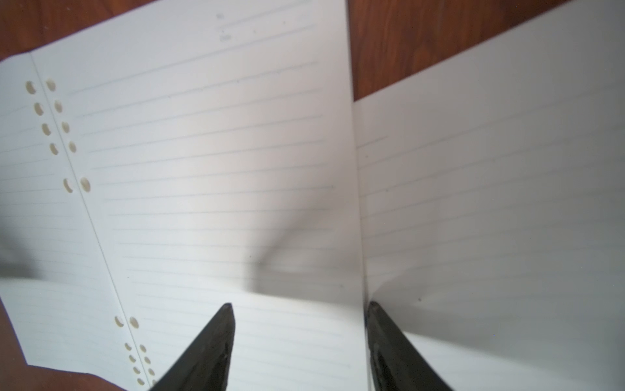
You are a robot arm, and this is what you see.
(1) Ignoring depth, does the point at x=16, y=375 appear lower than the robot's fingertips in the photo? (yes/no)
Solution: yes
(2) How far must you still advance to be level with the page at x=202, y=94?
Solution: 3.2 centimeters
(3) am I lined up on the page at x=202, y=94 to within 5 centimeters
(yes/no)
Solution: no
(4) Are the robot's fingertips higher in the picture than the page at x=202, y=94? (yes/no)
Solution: no
